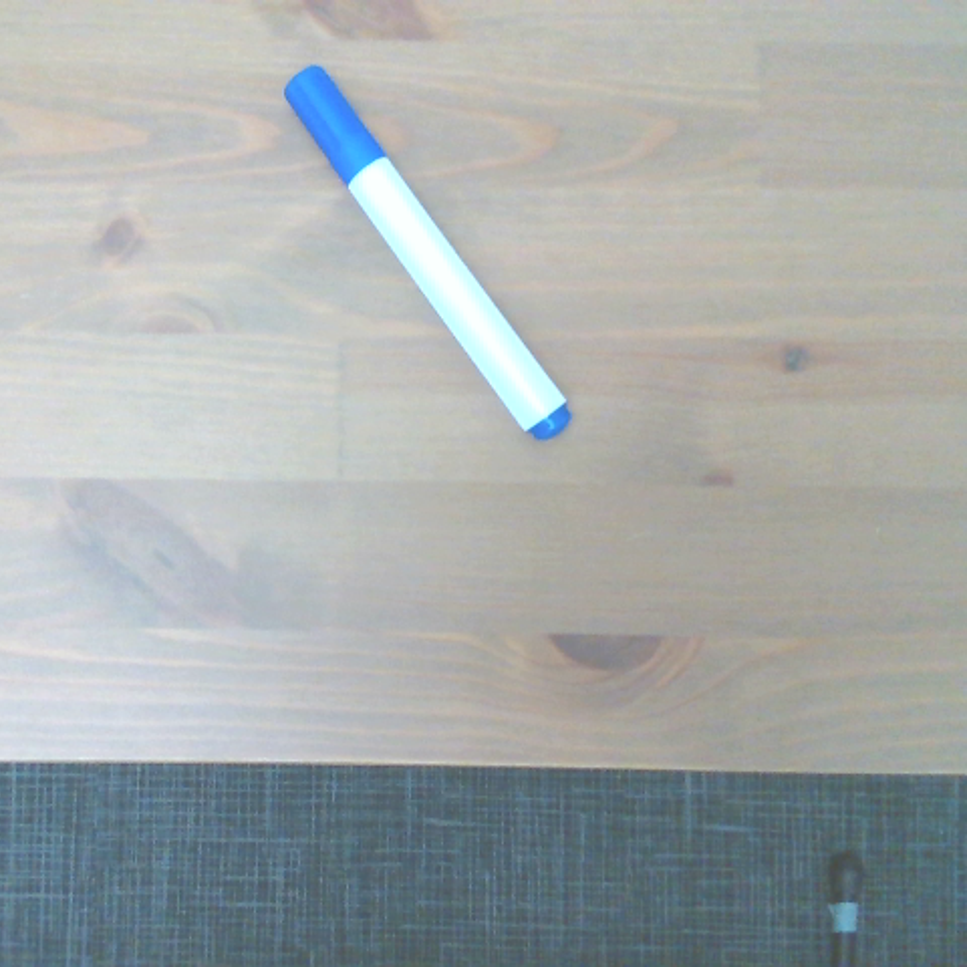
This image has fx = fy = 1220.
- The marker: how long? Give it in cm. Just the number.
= 13.2
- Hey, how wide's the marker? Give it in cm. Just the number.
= 1.5
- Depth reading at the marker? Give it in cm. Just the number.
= 36.2
